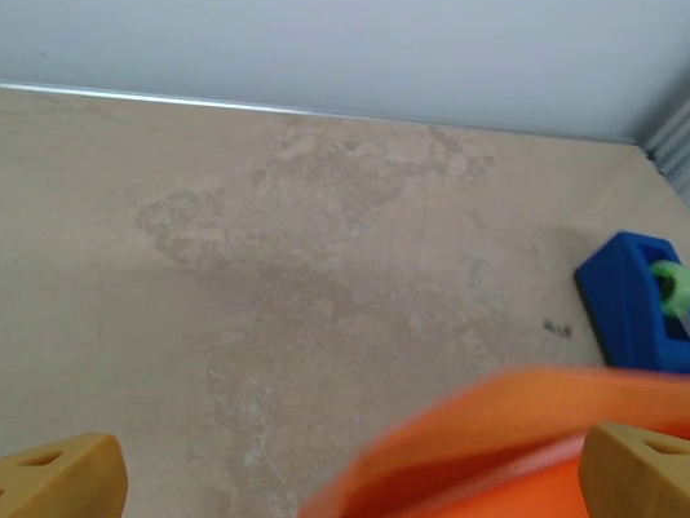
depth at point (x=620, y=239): 17.3 inches.
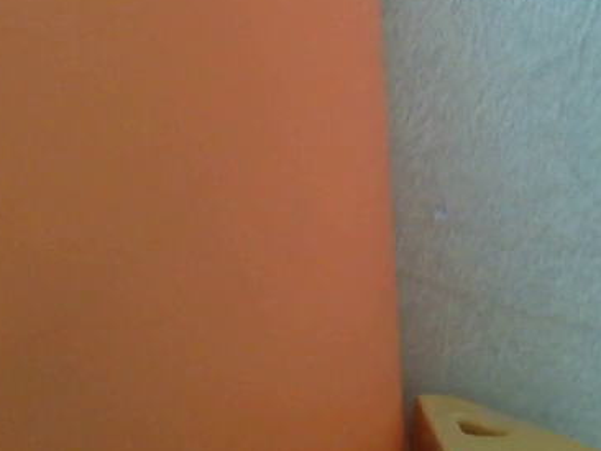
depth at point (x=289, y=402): 2.7 inches.
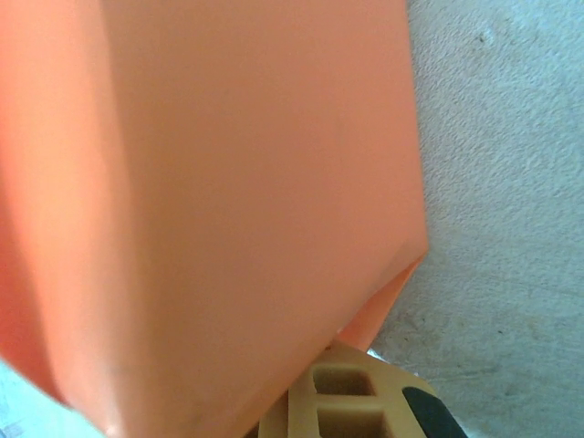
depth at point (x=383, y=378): 2.6 inches.
